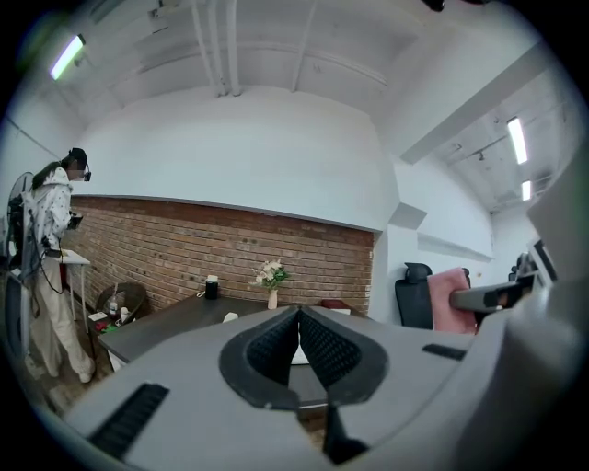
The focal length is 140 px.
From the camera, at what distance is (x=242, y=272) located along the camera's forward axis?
38.64 inches

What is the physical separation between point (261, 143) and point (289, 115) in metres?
0.51

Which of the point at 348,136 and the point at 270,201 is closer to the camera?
the point at 270,201

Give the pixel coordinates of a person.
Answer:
[51,261]

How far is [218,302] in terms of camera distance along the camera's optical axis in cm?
78.2

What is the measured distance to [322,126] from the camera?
1.20m

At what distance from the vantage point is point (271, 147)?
3.427 ft

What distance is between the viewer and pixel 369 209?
1.12 meters

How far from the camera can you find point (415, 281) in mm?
878

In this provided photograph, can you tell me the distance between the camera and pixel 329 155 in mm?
1136

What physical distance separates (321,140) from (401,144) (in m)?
0.79

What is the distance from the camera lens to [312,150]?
111.3 cm

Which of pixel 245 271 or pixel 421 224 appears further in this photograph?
pixel 421 224

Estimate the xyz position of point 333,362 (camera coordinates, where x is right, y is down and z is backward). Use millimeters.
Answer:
(21, 73, -62)

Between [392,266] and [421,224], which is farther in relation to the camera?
[421,224]

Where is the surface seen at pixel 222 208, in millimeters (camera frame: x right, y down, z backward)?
(-602, -224, -1028)

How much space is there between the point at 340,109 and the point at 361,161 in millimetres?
839

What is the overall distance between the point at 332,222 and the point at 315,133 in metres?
0.89
